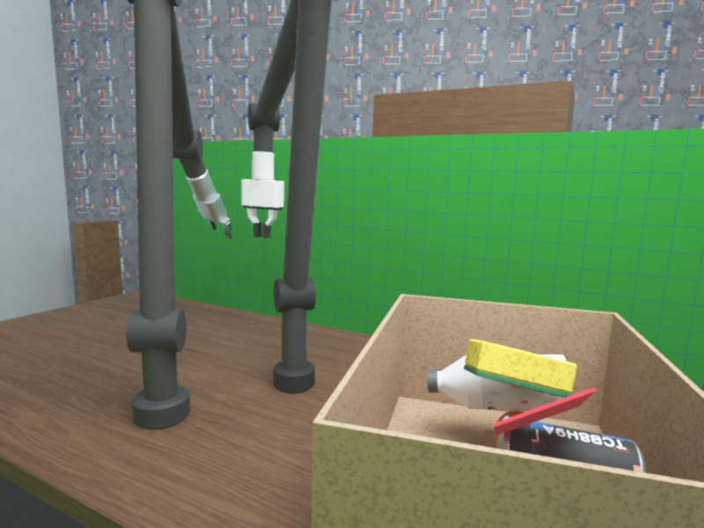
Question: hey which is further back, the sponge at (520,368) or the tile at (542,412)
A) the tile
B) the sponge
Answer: B

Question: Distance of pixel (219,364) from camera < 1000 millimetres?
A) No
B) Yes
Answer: B

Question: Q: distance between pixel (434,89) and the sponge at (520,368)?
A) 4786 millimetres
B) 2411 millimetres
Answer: B

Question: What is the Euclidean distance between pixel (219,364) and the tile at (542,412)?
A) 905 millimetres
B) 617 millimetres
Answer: B

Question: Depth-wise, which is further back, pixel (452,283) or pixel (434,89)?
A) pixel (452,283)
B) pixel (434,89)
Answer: B

